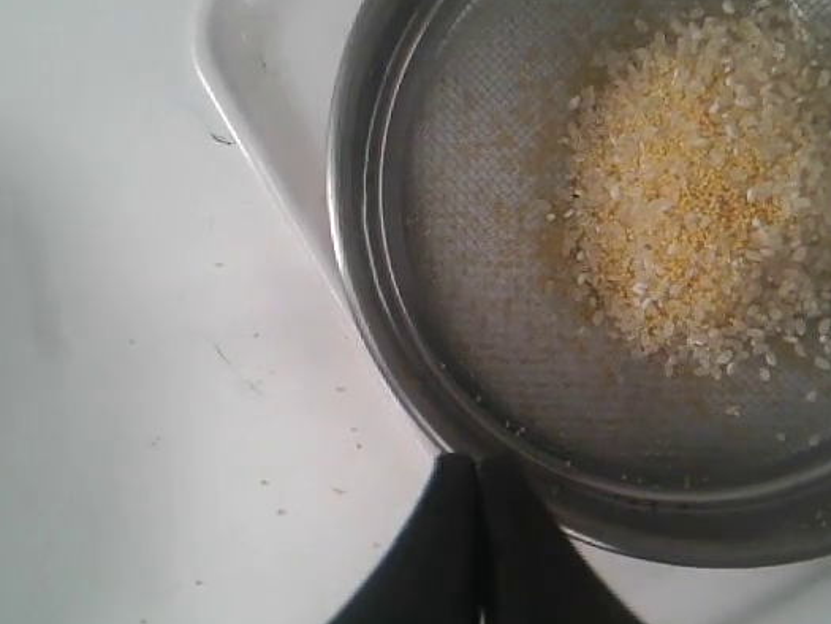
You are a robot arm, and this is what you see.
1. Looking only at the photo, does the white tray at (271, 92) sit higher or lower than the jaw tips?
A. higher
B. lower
A
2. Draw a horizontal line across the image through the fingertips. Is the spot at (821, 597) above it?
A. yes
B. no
B
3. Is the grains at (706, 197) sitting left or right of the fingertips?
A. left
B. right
B
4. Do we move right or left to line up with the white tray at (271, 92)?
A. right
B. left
B
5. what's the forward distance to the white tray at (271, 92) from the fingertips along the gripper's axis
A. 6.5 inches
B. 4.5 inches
A
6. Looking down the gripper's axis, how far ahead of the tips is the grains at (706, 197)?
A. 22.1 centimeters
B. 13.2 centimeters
B
